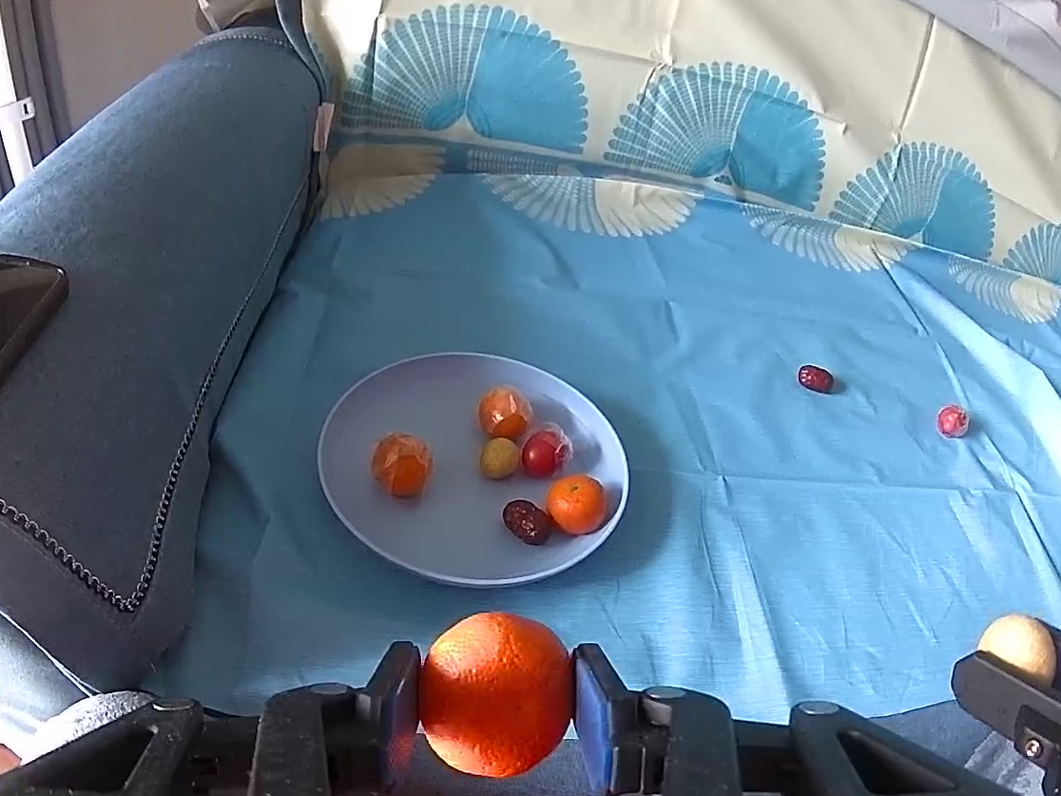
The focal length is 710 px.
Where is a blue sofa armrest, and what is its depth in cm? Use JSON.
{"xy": [141, 281], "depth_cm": 36.9}
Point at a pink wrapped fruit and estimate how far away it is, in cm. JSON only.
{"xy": [952, 421], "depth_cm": 56.0}
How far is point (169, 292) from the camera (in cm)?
39.4
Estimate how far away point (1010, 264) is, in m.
0.790
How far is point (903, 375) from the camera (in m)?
0.616
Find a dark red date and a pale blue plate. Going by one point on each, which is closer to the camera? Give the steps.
Dark red date: at (815, 378), depth ≈ 57.2 cm
Pale blue plate: at (368, 509), depth ≈ 42.4 cm
Depths: 42.4 < 57.2
Answer: pale blue plate
